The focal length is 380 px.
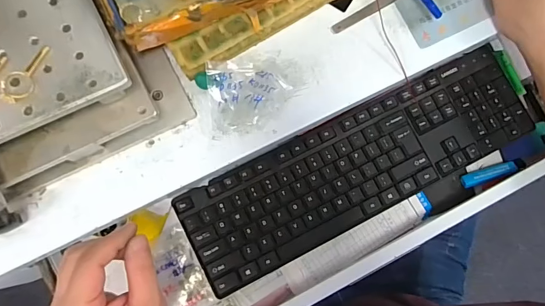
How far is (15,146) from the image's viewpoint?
1.169 feet

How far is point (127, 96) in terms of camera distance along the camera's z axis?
35.9 centimetres

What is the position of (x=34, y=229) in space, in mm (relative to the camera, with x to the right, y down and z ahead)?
(-222, 74, 394)

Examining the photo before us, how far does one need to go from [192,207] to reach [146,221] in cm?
6.4

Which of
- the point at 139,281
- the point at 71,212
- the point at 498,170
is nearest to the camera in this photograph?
the point at 139,281

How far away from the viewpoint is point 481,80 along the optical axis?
1.443 feet

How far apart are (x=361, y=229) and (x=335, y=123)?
130mm

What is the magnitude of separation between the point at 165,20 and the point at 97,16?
52 millimetres

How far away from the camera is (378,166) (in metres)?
0.429

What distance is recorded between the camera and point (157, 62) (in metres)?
0.409

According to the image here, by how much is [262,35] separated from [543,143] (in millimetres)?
369

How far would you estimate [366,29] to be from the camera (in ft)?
1.341

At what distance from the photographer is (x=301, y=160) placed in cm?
43.6

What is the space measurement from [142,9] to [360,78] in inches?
8.56

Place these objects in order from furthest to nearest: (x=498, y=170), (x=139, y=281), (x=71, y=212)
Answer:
(x=498, y=170), (x=71, y=212), (x=139, y=281)

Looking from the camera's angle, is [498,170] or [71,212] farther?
[498,170]

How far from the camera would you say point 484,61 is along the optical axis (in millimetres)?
443

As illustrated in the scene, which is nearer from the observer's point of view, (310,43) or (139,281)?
(139,281)

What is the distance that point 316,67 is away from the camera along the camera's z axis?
40.5 centimetres

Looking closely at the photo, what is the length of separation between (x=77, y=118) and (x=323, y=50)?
0.242 metres

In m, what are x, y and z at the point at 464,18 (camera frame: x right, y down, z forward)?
(0.217, -0.151, 0.404)

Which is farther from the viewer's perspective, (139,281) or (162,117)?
(162,117)

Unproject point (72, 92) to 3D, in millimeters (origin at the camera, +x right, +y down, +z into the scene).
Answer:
(-150, -45, 318)
